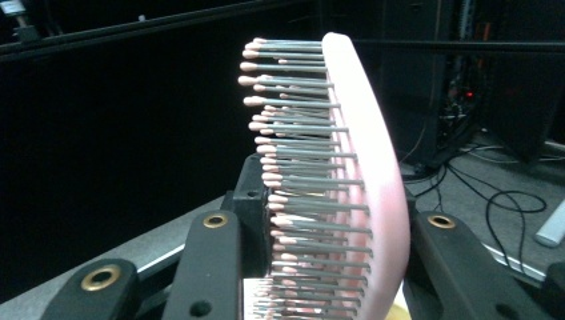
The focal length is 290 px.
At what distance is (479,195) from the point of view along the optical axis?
4.666ft

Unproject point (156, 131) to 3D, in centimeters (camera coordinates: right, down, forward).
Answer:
(-49.2, -11.1, 113.4)

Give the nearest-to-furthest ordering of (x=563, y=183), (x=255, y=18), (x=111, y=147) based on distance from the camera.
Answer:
(x=111, y=147) → (x=255, y=18) → (x=563, y=183)

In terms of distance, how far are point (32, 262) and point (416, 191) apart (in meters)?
1.696

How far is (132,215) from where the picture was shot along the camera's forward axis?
1215 millimetres

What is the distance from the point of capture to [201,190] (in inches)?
53.85

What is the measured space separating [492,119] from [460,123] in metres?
0.189

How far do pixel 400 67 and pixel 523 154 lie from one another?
0.753m

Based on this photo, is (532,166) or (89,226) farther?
(532,166)

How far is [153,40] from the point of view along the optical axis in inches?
39.47

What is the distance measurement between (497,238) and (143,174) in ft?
4.852

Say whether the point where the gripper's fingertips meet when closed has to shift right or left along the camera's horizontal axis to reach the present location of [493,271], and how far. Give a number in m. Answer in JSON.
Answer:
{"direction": "right", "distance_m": 0.031}

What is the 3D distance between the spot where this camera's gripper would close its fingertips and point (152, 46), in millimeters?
1082

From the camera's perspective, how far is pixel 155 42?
1006 mm

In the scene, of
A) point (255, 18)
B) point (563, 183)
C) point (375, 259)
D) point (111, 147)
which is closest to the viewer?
point (375, 259)

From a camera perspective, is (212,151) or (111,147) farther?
(212,151)

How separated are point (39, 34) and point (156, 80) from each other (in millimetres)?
341

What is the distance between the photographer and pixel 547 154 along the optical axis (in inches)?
61.68

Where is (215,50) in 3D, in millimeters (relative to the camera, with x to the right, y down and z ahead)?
(-265, -434, 1145)

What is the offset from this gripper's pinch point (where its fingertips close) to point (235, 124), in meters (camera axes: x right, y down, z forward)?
(-0.224, -0.167, 1.220)

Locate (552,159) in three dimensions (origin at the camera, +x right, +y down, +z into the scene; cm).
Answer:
(143.0, -0.1, 152.3)

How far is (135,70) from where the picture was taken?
100.3cm

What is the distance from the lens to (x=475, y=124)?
1724 millimetres

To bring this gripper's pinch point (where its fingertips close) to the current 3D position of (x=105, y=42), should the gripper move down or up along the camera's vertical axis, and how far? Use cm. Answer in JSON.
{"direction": "up", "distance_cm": 37.4}

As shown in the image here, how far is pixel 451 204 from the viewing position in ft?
4.594

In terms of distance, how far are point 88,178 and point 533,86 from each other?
1896 millimetres
